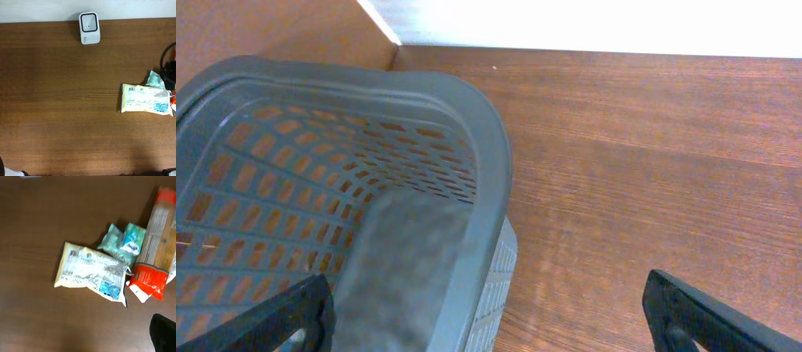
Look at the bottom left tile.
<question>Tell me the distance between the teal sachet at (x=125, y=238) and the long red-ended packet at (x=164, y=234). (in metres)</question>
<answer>around 0.098m</answer>
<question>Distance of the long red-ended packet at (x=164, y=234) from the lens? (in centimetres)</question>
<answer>around 42.4cm</answer>
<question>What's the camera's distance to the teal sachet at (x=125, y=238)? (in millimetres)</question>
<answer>around 424mm</answer>
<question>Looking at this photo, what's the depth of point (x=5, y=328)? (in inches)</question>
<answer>around 18.3in</answer>
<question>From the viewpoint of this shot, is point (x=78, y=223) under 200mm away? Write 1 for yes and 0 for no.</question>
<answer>0</answer>
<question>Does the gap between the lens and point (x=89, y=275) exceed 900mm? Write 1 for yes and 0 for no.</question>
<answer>0</answer>
